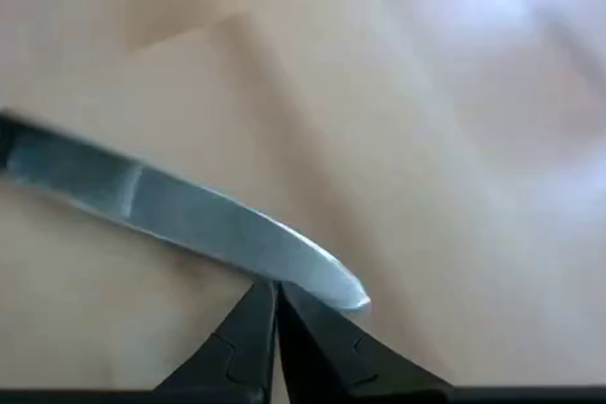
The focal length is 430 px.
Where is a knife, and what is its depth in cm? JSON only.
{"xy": [105, 182], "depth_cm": 11.4}
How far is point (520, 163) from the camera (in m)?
0.126
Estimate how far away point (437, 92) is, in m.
0.131
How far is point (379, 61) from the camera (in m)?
0.133
